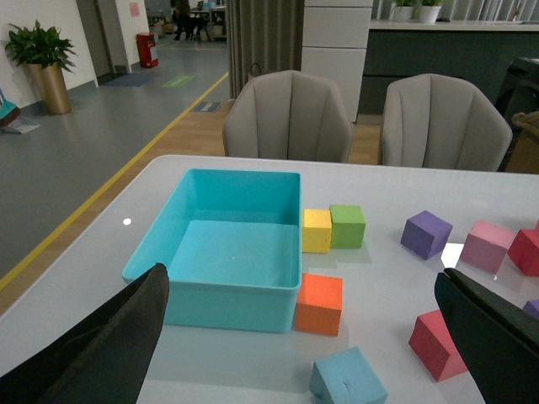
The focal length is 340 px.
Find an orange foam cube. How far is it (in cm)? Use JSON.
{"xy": [318, 307], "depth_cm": 45.0}
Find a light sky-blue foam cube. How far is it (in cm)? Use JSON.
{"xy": [343, 378], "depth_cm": 36.3}
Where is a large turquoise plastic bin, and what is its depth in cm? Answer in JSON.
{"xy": [225, 233], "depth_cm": 68.0}
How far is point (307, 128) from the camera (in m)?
1.10
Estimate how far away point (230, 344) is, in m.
0.47
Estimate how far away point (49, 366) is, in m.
0.06
